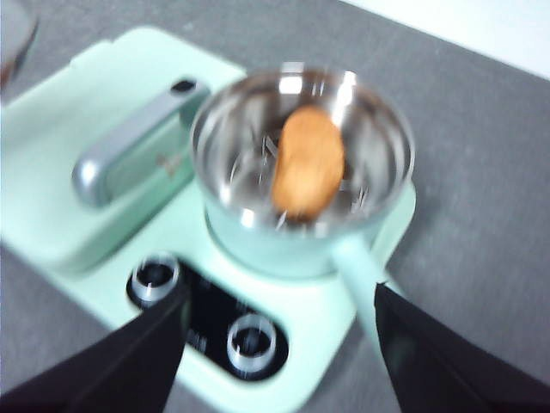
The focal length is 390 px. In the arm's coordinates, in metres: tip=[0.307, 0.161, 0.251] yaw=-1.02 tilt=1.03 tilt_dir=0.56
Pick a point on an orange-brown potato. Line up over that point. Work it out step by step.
Orange-brown potato: pixel (307, 161)
Where the gripper would land: (283, 406)
Offset right in the image ≈ 0.015 m
Offset up in the image ≈ 0.133 m
Image right, in the arm's axes = (cos(yaw), sin(yaw)) = (cos(-1.02), sin(-1.02)) = (0.523, -0.852)
Image up, in the arm's axes = (-sin(yaw), cos(yaw)) = (0.852, 0.523)
Move = offset right × image right + offset up × image up = 0.015 × (0.523, -0.852) + 0.133 × (0.852, 0.523) = (0.121, 0.057) m
Goal = tip + move = (0.307, 0.161) + (0.121, 0.057) = (0.428, 0.218) m
Length of the move = √(0.121² + 0.057²) = 0.134 m
Already lined up (within 0.02 m)? 0.134 ≥ 0.02, so no
